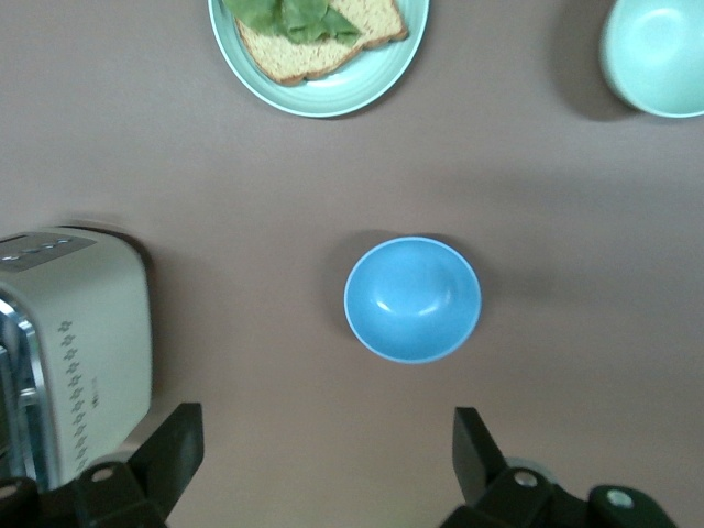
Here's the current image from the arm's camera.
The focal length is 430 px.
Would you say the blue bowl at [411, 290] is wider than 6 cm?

yes

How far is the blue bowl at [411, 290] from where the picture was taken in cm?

46.8 cm

